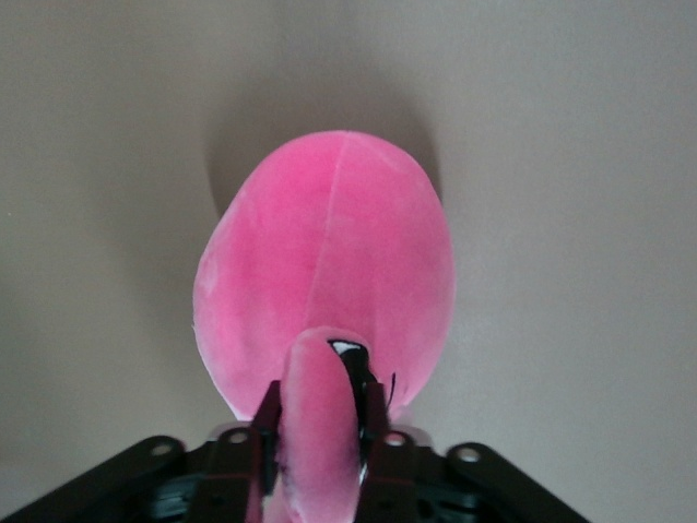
am i right that the spot at (297, 197) is further from camera than the spot at (258, 454)
Yes or no?
Answer: yes
I'd like to know the distance between the spot at (258, 454) and the spot at (438, 323). Give it in cm.
Answer: It comes to 11 cm.
If I'm looking through this camera, how far away is the spot at (439, 185), in cm?
Answer: Maybe 25 cm.
Which is farther away in this picture, the spot at (482, 489) or the spot at (295, 186)?
Answer: The spot at (295, 186) lies farther out.
What's the range from the camera to the spot at (438, 323), in cm?
Answer: Close to 20 cm.
Checking: how far is the spot at (404, 288) from my camera right now, in cm?
Answer: Around 17 cm.
